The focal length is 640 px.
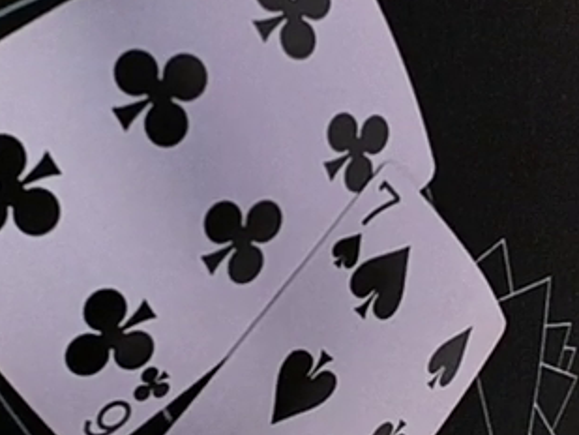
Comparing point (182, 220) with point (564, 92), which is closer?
point (182, 220)

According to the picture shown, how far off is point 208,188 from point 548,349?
0.114 meters

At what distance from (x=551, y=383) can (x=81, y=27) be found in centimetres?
15.4

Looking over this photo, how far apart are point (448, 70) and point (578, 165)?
0.188ft

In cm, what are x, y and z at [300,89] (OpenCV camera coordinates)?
(0.2, -2.1, 10.3)

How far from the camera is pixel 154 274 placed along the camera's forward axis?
9.5 centimetres

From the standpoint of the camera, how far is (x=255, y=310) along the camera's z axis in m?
0.106

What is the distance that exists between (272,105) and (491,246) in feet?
0.221

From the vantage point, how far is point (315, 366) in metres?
0.115

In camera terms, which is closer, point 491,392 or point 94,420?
point 94,420

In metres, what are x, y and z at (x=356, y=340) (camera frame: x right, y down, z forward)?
(0.013, 0.023, 0.120)

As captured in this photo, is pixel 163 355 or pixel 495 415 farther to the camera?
pixel 495 415

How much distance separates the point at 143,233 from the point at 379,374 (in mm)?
59

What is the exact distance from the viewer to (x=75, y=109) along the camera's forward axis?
8.4 cm

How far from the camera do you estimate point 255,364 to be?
0.108m

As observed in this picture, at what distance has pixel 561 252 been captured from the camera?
15.7cm

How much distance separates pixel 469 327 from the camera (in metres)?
0.139

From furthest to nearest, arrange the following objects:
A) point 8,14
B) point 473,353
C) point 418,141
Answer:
point 473,353 → point 418,141 → point 8,14

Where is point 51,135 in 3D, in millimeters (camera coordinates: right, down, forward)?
(-33, -11, 83)

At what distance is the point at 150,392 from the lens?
98mm

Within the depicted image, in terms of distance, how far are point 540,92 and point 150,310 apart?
0.337 ft

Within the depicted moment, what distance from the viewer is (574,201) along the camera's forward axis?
15.7 centimetres

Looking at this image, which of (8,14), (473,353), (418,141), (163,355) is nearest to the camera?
(8,14)
